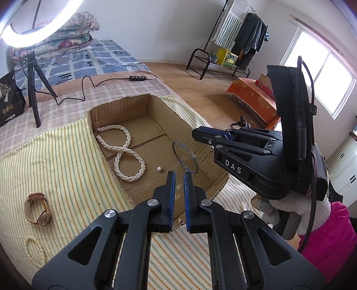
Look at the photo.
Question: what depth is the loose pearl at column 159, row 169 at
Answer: 25.6 cm

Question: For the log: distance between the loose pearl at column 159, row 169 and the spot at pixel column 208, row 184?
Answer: 10.6 cm

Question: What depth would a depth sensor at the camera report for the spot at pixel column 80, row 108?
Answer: 29.9 cm

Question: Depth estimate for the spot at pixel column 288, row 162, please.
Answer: 8.3 cm

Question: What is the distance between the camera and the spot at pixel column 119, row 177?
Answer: 22.1 cm

